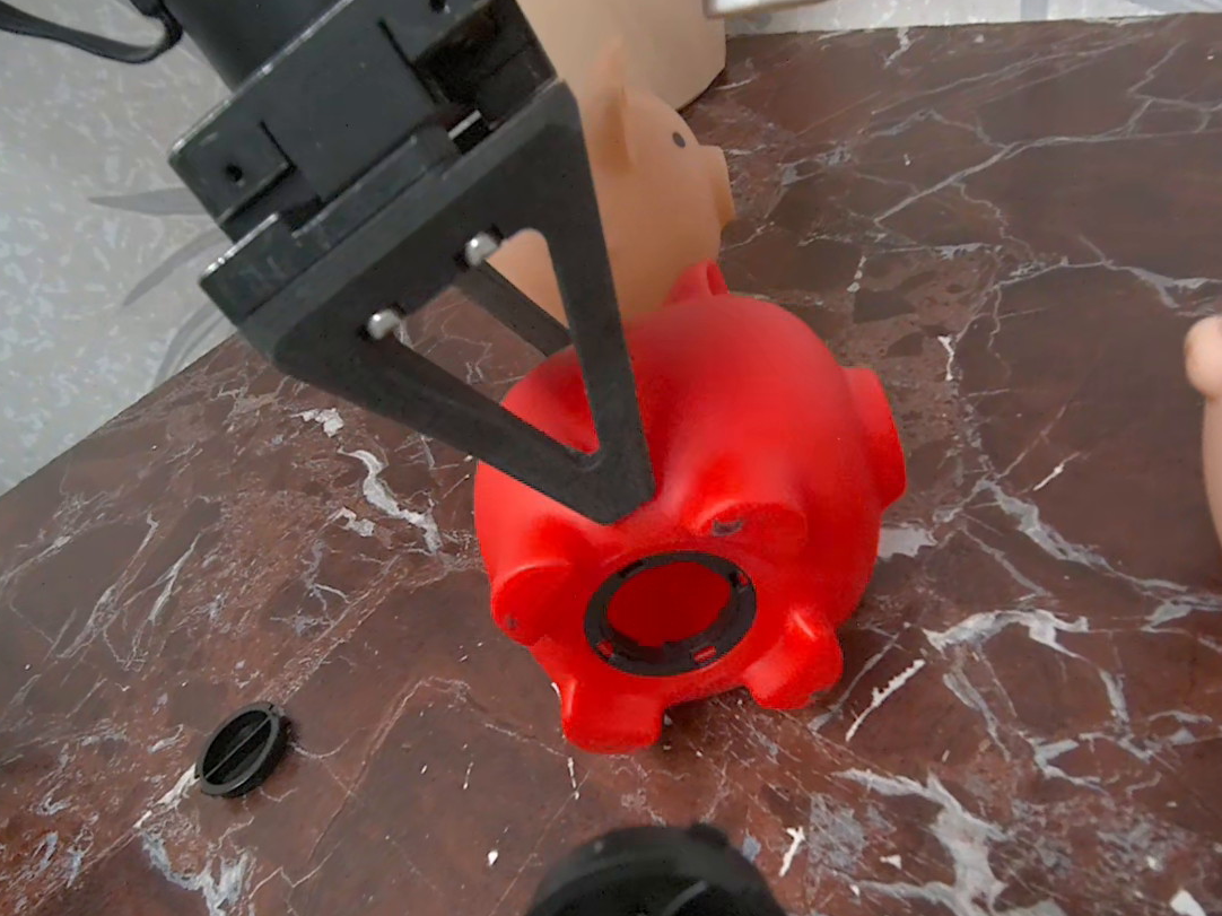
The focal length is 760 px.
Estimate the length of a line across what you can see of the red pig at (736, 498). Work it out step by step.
Actual size: about 11.8 cm
Edges: (548, 676), (872, 371)
Apparent size = sqrt((872 - 548)^2 + (676 - 371)^2) = 445 px
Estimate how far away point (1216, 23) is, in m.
0.401
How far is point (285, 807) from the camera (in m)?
0.268
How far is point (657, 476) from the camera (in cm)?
18.0
